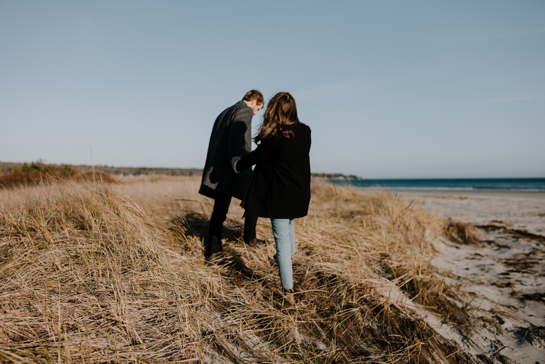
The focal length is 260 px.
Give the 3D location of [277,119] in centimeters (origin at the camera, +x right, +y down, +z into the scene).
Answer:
(4, -48, 193)

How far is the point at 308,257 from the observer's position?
2.75 m

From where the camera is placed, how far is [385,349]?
68.9 inches

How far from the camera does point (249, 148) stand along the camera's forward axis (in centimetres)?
259

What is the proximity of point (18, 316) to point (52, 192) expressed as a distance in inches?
75.2

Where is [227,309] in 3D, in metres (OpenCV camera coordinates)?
(-0.33, 0.92, 1.86)

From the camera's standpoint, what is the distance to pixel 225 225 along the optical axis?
3.61 m

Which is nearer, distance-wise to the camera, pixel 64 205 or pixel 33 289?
pixel 33 289

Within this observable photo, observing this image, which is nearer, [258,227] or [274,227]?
[274,227]

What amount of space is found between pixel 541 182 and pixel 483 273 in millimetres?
62301

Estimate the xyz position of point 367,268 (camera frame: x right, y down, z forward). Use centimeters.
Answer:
(100, 90, 267)

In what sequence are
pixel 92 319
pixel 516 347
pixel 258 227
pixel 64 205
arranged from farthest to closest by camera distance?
pixel 258 227
pixel 64 205
pixel 516 347
pixel 92 319

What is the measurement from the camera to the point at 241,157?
2.48 m

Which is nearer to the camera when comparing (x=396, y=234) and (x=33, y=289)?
(x=33, y=289)

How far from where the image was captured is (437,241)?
175 inches

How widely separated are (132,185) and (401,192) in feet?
64.7

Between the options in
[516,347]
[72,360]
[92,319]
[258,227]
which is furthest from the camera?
[258,227]

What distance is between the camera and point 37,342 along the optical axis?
3.96 ft

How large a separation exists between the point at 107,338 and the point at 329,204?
4864 mm

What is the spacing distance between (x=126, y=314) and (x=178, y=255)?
0.80 meters

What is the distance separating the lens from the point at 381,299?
2.24m

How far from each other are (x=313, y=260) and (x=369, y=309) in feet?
2.49

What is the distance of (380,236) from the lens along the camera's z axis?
3506 mm
